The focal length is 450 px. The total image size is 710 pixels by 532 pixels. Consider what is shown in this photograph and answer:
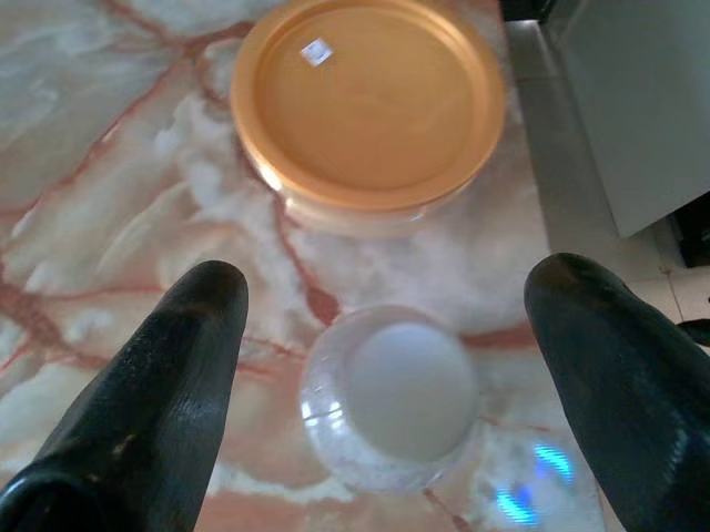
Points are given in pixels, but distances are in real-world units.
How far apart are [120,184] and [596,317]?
24.9 centimetres

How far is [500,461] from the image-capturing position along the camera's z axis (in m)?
0.216

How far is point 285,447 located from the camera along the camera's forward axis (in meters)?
0.212

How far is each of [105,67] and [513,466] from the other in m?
0.320

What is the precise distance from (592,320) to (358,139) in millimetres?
154

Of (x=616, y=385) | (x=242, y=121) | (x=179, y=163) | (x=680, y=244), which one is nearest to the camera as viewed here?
(x=616, y=385)

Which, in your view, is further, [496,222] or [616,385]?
[496,222]

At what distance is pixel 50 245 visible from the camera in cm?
23.3

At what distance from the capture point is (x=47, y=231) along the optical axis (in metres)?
0.236

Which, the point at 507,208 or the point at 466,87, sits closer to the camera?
the point at 466,87

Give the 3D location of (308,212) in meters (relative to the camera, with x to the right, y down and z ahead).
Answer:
(-0.022, -0.023, 0.203)

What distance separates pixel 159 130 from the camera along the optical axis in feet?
0.849

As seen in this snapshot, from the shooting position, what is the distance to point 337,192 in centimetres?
19.1

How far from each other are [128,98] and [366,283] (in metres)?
0.180

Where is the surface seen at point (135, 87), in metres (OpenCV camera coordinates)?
(-0.134, -0.106, 0.266)

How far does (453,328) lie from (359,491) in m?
0.092

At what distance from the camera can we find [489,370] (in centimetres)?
22.9

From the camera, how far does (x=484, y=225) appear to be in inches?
10.05

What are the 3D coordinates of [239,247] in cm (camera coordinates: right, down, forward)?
(-6.4, -0.8, 24.1)

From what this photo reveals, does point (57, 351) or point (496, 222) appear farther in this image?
point (496, 222)

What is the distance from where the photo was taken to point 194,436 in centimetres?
6.8

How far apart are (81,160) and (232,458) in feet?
0.601

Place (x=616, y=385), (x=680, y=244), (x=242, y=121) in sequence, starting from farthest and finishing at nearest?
1. (x=680, y=244)
2. (x=242, y=121)
3. (x=616, y=385)
